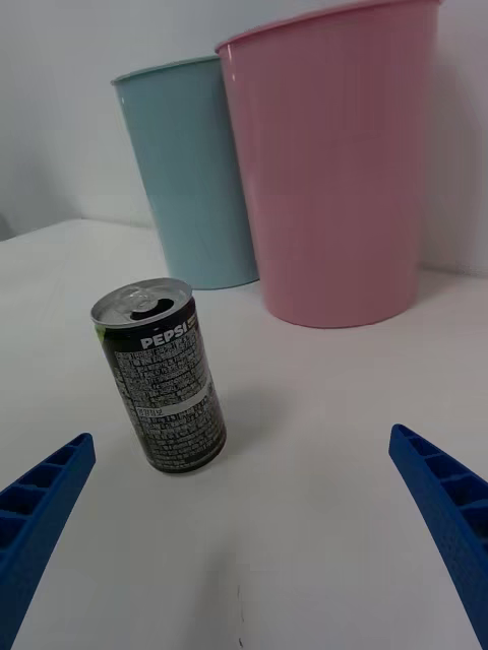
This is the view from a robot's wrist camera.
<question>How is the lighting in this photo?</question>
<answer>The lighting is soft and a bit dim, with faint shadows on the white surface.</answer>
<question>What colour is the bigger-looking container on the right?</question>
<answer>The container on the right is pink.</answer>
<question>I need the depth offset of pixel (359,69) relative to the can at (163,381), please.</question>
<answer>~4.9 cm</answer>
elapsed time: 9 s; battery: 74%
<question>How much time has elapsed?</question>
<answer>9 seconds have elapsed.</answer>
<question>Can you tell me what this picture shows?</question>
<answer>An opened dark Pepsi can stands on a white surface in front of a pink bin and a light blue-green bin, with two blue gripper fingers at the edges.</answer>
